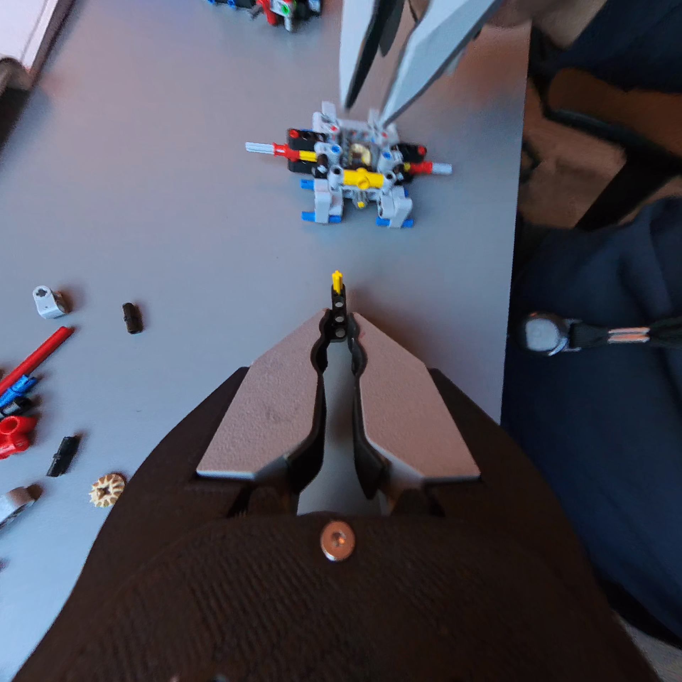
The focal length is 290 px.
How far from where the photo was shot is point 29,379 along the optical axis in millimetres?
131

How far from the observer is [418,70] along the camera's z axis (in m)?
0.116

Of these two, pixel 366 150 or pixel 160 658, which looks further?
pixel 366 150

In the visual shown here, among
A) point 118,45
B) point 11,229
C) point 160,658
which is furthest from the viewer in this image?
point 118,45

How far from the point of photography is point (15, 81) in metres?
0.178

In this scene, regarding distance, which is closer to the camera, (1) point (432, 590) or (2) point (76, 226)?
(1) point (432, 590)

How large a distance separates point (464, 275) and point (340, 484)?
148mm

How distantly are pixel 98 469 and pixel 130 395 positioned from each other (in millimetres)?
34

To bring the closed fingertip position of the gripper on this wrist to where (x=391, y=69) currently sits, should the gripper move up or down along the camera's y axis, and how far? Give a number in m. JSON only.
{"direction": "up", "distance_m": 0.212}

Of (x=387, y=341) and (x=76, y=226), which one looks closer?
(x=387, y=341)

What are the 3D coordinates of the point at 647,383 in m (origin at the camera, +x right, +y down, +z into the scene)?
(0.178, 0.024, 0.166)

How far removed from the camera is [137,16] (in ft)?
0.708

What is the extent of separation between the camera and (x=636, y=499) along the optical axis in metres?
0.169

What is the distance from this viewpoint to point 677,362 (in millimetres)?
156

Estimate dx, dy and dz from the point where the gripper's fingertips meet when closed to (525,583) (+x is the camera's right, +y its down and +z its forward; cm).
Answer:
(2.9, 5.3, -10.7)

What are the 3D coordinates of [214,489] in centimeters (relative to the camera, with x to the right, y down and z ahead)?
(-2.7, 3.2, 6.1)

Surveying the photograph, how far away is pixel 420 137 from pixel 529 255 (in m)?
0.180

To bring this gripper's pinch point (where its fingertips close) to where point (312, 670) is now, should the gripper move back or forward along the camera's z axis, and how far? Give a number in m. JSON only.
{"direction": "back", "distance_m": 0.115}

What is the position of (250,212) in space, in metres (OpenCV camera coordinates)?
(-0.057, -0.080, 0.179)

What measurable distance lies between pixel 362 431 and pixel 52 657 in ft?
0.201

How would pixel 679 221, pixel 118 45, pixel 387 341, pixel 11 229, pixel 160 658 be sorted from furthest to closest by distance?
1. pixel 118 45
2. pixel 679 221
3. pixel 11 229
4. pixel 387 341
5. pixel 160 658

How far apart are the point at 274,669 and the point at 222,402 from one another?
5.7cm

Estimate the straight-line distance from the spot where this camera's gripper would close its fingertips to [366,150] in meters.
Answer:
0.110

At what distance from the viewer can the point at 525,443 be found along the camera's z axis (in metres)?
0.224

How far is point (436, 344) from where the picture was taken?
0.171 metres

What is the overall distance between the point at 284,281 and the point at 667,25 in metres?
0.313

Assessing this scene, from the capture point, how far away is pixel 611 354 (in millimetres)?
181
